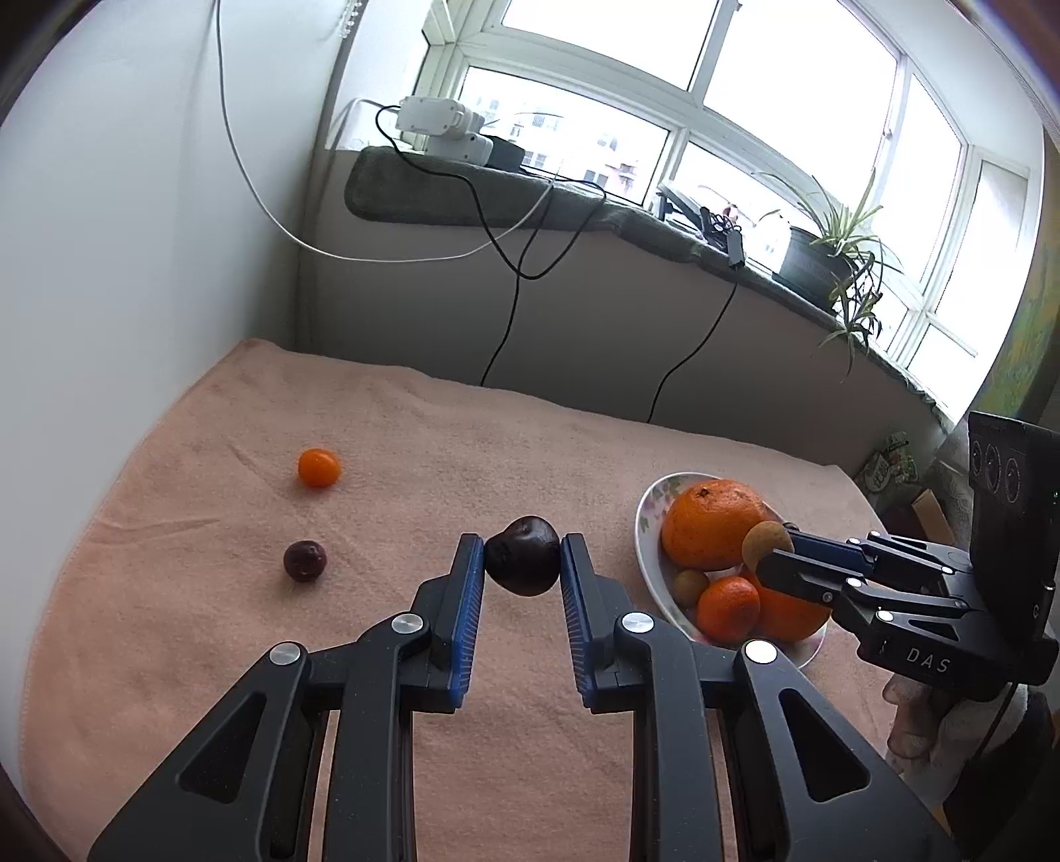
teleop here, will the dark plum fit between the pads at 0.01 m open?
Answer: Nope
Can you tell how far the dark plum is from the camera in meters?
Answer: 0.117 m
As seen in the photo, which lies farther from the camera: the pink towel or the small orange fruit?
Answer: The pink towel
